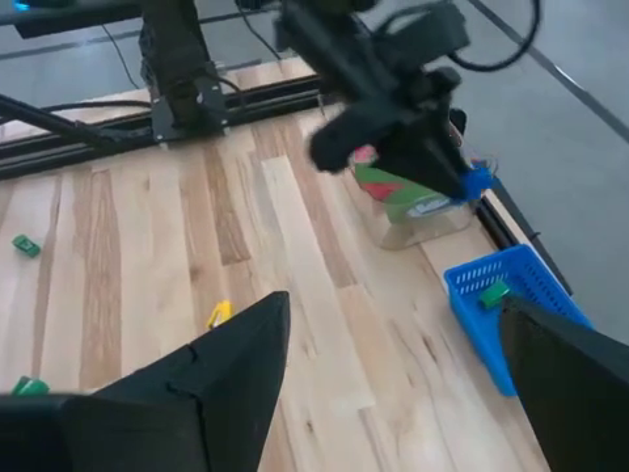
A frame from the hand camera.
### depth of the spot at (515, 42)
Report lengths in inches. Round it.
96 inches from the camera.

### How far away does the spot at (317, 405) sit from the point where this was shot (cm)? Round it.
The depth is 46 centimetres.

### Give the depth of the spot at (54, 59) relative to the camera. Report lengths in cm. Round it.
It's 269 centimetres away.

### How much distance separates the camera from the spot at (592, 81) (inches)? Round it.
Looks like 85 inches.

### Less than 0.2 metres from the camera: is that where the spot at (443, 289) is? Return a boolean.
false

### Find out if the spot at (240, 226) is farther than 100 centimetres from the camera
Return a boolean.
false

